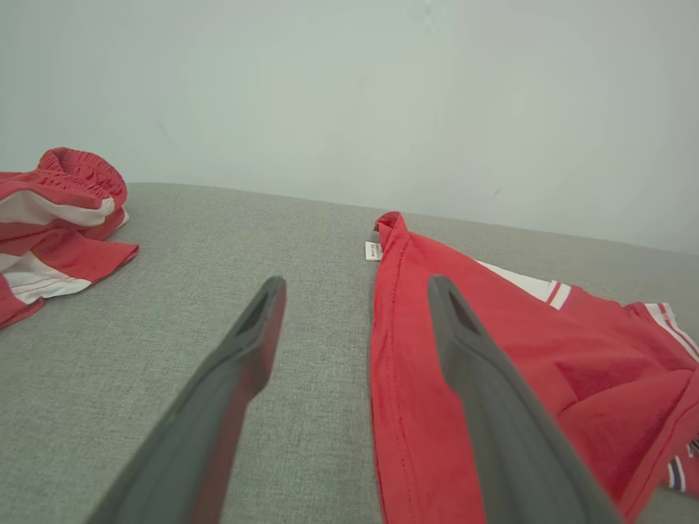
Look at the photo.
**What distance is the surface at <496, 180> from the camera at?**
Approx. 61.0 cm.

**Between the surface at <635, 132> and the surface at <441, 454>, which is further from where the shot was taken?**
The surface at <635, 132>.

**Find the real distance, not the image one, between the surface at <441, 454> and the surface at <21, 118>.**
Approx. 79.9 cm.

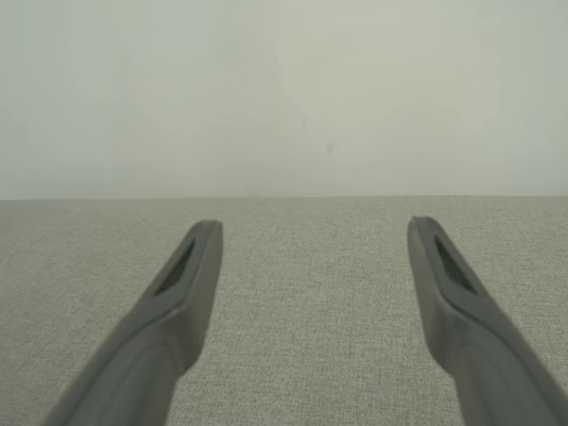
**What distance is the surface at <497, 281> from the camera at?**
Approx. 29.5 cm.

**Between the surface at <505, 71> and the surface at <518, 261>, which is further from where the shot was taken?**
The surface at <505, 71>.

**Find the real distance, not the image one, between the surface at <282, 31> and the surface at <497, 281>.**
Approx. 40.4 cm.

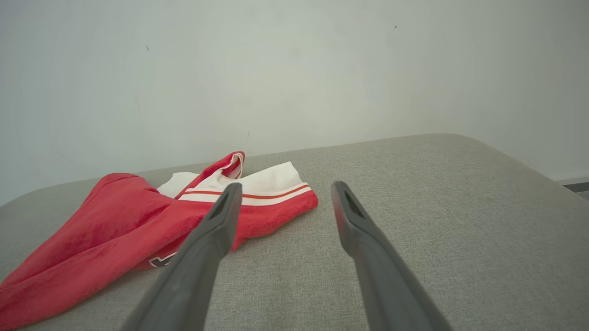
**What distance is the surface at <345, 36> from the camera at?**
Approx. 48.9 cm.

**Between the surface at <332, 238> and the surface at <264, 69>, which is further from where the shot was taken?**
The surface at <264, 69>.

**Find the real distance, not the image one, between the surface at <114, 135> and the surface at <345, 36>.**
Approx. 65.6 cm.

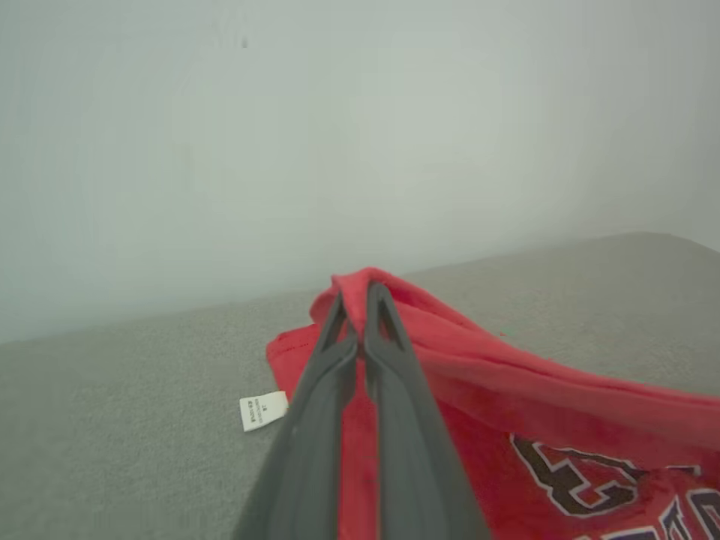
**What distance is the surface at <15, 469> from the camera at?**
Approx. 21.1 cm.

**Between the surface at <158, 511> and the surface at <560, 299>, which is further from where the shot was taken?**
The surface at <560, 299>.

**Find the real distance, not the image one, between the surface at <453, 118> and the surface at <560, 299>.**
Approx. 29.5 cm.

